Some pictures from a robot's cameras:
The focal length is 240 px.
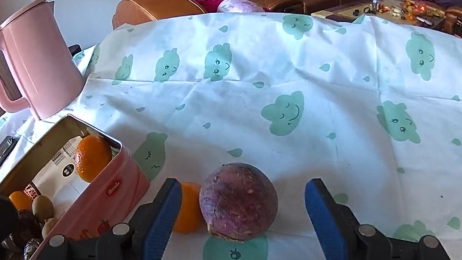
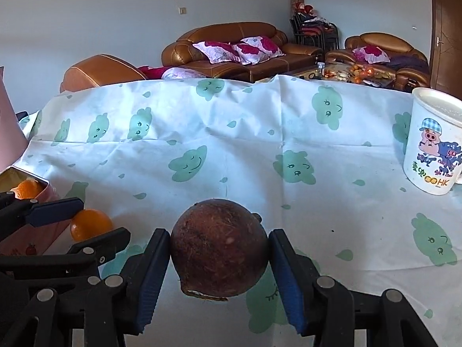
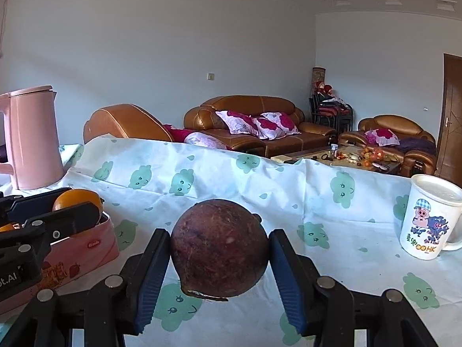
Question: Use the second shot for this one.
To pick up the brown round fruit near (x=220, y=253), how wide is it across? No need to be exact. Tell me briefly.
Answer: The brown round fruit near (x=220, y=253) has a width of 5 centimetres.

